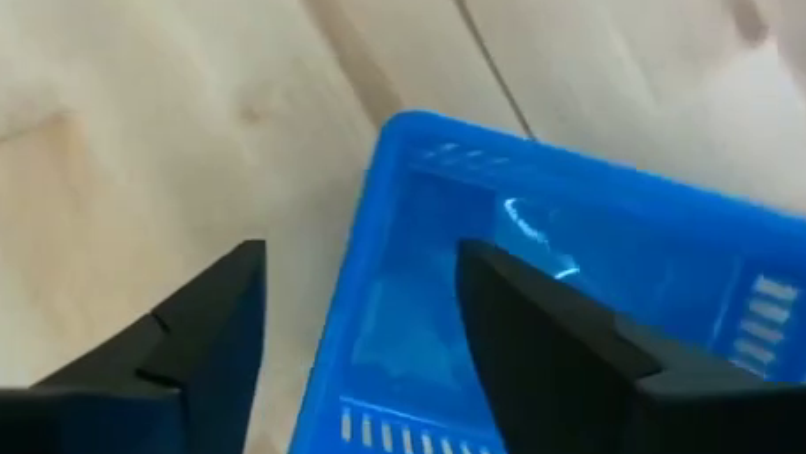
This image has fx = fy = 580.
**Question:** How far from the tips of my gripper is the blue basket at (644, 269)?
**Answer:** 126 mm

